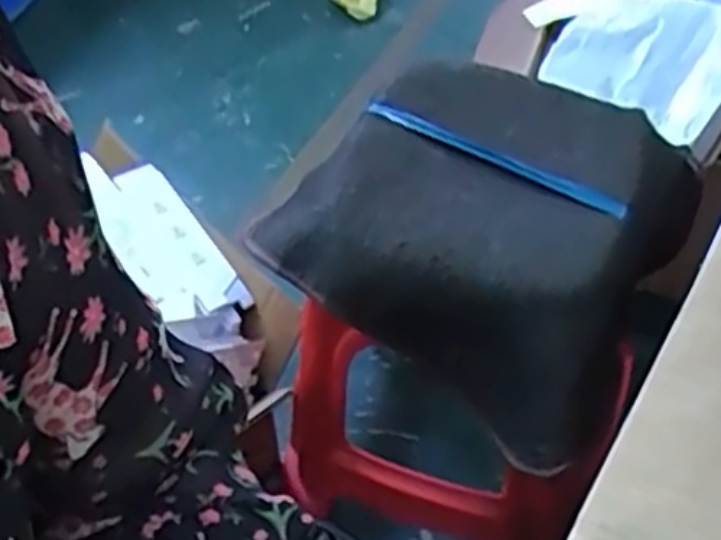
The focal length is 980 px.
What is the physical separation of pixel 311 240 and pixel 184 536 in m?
0.55

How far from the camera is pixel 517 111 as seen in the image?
3.232ft

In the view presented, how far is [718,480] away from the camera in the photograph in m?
0.43

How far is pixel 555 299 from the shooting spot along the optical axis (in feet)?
2.69

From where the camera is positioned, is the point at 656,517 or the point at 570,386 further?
the point at 570,386

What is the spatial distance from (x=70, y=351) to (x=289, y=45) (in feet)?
5.36

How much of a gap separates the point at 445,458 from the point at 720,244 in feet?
2.59

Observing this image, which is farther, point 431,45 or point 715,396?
point 431,45

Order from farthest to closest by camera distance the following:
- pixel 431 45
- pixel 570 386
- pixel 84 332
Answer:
pixel 431 45
pixel 570 386
pixel 84 332

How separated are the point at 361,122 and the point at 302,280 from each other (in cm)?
18.8

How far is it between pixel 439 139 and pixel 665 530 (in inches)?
23.68

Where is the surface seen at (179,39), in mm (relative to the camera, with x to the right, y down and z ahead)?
(-353, -451, 1919)

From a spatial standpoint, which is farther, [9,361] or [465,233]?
[465,233]

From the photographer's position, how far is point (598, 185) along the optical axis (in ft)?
3.04

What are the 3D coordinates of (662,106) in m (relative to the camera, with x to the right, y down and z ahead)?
(0.385, -0.209, 1.240)

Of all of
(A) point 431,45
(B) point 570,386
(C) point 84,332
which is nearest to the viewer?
(C) point 84,332

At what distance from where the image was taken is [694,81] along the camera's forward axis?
4.063 ft

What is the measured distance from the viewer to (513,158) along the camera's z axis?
92.9 cm

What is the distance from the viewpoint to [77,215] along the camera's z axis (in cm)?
30.5

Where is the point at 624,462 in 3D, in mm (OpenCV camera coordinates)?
(119, 86, 437)

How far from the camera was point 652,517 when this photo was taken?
1.375 feet

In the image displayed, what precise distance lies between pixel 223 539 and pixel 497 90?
737 mm

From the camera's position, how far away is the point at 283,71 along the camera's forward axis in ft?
5.89
